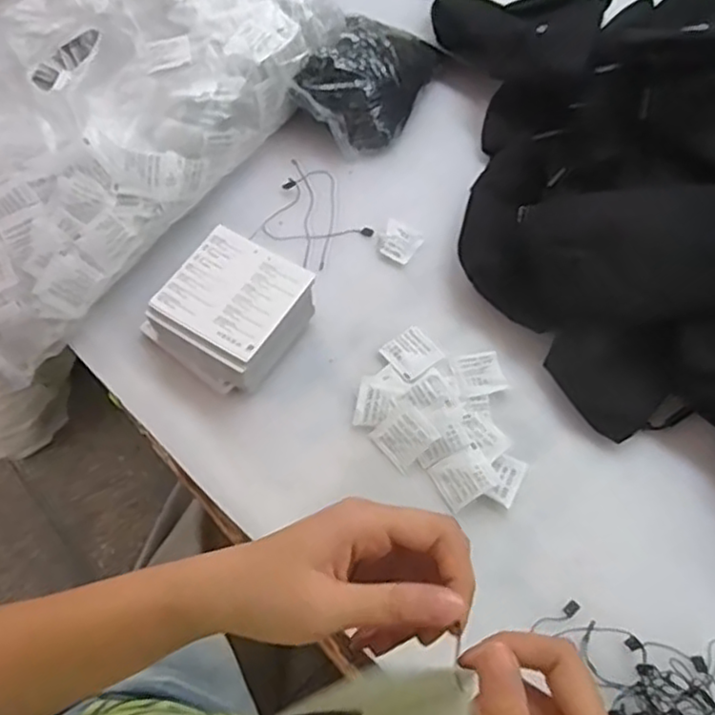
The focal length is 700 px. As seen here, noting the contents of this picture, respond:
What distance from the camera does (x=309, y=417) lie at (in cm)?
55.4

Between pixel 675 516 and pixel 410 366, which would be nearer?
pixel 675 516

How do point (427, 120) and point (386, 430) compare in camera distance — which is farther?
point (427, 120)

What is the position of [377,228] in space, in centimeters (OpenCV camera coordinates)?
(1.9, -11.8, 63.5)

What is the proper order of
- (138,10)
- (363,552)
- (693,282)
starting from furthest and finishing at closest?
(138,10) → (693,282) → (363,552)

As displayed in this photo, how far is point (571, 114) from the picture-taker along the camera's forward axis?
596mm

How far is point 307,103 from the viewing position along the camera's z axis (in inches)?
25.70

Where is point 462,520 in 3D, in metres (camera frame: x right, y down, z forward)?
(0.076, 0.117, 0.503)

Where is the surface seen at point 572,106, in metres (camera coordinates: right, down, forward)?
(0.184, -0.215, 0.598)

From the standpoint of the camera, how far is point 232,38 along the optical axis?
0.64 metres

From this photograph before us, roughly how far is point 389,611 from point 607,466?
0.931 feet

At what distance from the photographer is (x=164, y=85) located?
2.028ft

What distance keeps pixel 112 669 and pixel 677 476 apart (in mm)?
400

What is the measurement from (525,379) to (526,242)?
10.8cm

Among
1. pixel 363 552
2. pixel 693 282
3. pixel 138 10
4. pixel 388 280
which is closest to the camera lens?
pixel 363 552

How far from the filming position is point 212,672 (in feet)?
1.74

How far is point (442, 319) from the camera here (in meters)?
0.59

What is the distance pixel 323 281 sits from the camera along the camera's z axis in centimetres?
61.4

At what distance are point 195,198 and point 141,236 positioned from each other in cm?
6.1

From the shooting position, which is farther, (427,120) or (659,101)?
(427,120)

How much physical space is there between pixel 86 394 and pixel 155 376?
912mm

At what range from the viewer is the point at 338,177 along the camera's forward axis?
668 millimetres

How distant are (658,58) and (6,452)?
4.270 ft
